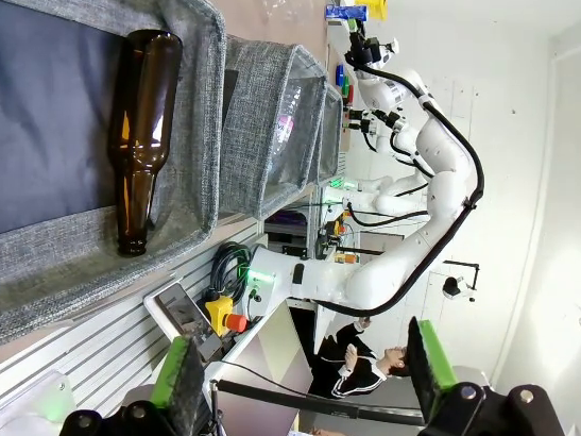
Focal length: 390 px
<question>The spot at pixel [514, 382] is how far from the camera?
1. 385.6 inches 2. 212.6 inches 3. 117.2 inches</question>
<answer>3.</answer>
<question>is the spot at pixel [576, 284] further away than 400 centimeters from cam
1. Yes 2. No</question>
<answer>2.</answer>
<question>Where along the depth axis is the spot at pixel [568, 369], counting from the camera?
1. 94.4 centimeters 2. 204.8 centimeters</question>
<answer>2.</answer>
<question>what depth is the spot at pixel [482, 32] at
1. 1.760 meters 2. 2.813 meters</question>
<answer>2.</answer>
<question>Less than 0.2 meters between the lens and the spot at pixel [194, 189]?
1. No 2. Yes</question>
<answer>1.</answer>
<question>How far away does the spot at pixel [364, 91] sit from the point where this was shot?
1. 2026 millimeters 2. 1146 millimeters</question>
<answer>2.</answer>
